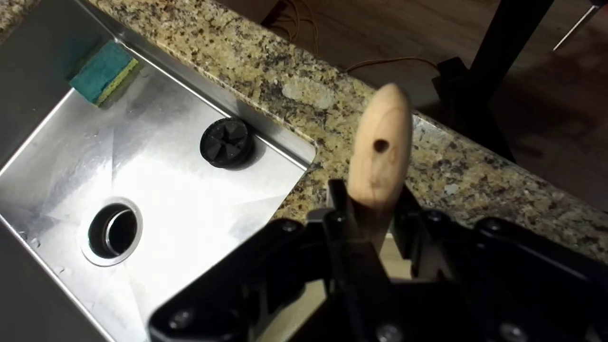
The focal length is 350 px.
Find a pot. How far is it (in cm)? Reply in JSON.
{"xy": [295, 313], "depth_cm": 30.6}
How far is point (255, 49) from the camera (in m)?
0.421
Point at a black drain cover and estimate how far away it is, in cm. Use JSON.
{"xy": [226, 142], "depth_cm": 54.5}
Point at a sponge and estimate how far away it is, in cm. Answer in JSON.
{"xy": [104, 73], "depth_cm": 62.9}
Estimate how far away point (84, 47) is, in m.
0.634
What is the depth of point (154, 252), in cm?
54.9
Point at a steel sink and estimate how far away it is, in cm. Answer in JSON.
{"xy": [180, 204], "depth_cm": 56.4}
